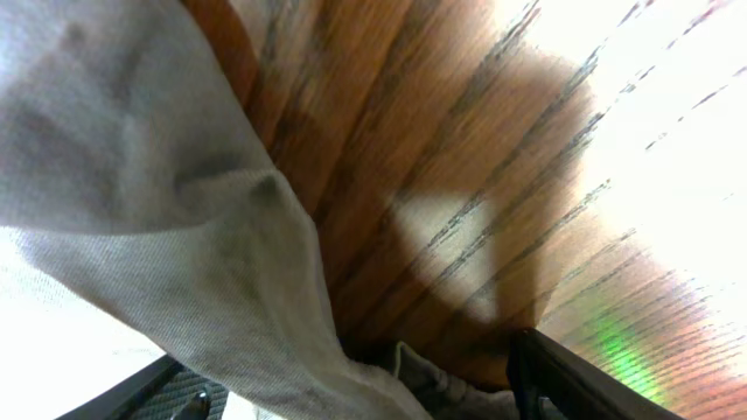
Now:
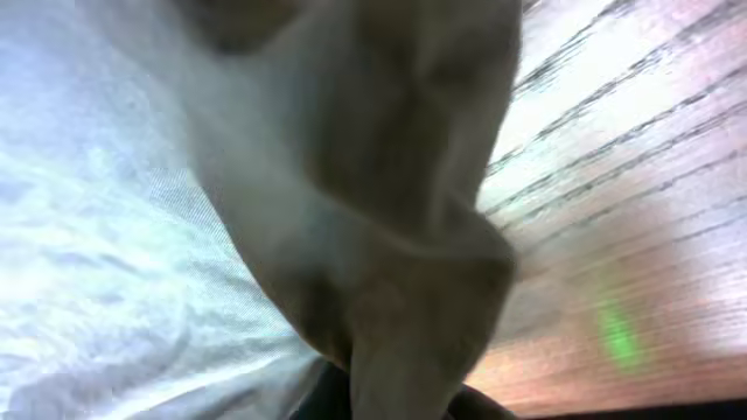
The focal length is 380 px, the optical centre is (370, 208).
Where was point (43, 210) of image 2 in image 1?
out of view
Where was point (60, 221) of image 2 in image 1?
out of view
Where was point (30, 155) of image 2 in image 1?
out of view
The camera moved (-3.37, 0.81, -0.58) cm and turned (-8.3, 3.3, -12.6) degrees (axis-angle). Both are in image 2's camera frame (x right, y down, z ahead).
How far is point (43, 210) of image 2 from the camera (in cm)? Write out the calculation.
Match in image 1: out of view, so can't triangulate
Estimated depth ~ 10.8 cm
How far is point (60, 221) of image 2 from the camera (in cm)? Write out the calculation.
Match in image 1: out of view, so can't triangulate
Estimated depth ~ 11.2 cm
